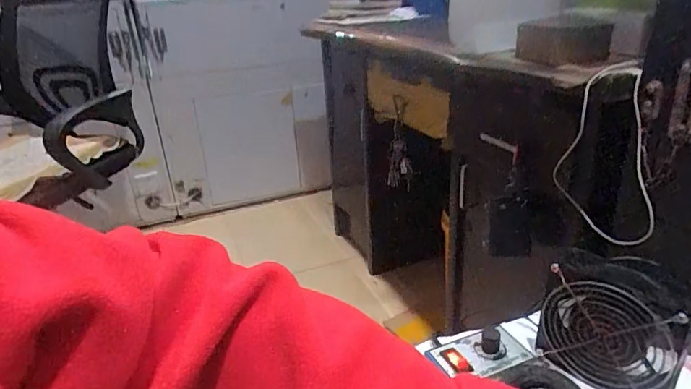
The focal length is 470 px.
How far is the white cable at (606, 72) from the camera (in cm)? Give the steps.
Edge pixels: (607, 65), (623, 247)
Physical size: about 23.0 cm
Size in pixels = sqrt((623 - 607)^2 + (247 - 65)^2) = 183 px
Depth = focal length * physical size / size in pixels = 470 * 23.0 / 183 = 59.1 cm
